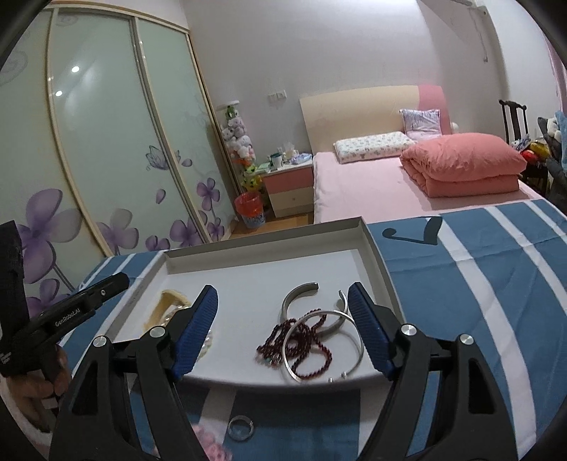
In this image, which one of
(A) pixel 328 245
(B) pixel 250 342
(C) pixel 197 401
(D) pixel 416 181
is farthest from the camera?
(D) pixel 416 181

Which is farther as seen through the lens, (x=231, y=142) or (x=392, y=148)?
(x=231, y=142)

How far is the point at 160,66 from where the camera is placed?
1.151m

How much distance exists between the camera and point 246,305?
24.0 centimetres

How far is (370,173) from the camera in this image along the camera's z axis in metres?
1.296

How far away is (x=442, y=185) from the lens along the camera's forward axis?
2.675 ft

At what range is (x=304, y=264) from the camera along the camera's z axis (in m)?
0.277

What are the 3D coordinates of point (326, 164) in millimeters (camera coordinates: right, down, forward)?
(334, -512, 1644)

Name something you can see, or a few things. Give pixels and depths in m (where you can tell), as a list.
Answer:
- yellowish bangle (170,298)
- dark red bead bracelet (304,349)
- thin silver bangle (349,366)
- open silver cuff (297,296): 0.231 m
- small silver ring (241,428)

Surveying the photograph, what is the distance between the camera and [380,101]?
5.206 feet

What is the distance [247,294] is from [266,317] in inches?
1.92

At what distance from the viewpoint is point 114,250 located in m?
0.856

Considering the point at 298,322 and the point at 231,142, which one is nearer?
the point at 298,322

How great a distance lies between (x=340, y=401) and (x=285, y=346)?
0.069m

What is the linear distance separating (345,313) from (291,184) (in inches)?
68.57

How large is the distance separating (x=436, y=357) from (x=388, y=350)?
2.0 cm

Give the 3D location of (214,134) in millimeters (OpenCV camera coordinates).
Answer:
(-694, -947, 1961)

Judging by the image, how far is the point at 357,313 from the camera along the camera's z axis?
9.5 centimetres
